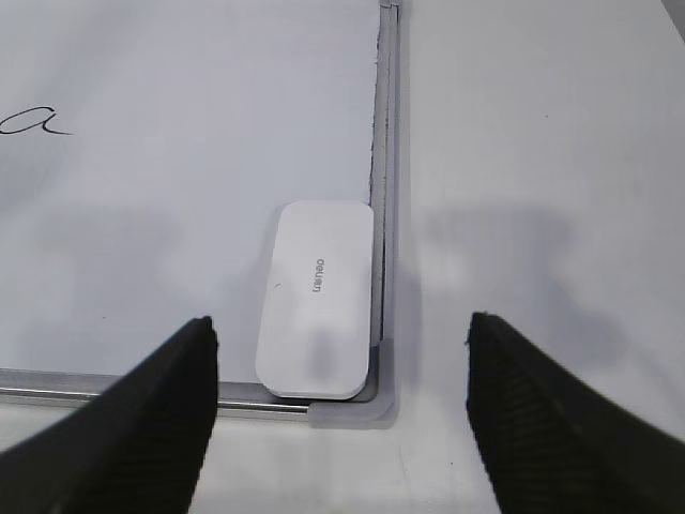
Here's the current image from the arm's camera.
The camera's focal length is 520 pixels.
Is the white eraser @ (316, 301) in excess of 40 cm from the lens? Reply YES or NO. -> NO
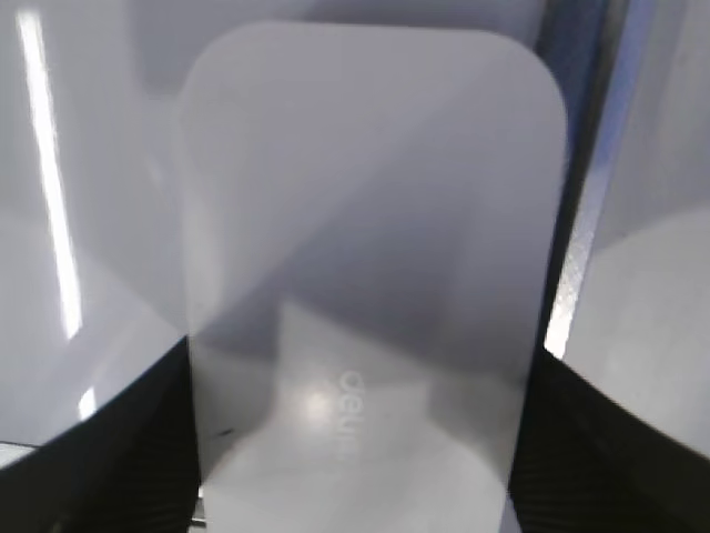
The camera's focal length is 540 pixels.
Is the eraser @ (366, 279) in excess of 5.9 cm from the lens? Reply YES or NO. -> YES
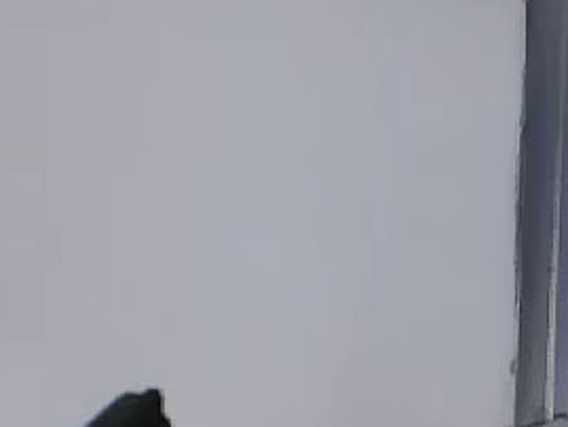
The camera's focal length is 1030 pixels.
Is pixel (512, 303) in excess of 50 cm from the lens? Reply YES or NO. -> NO
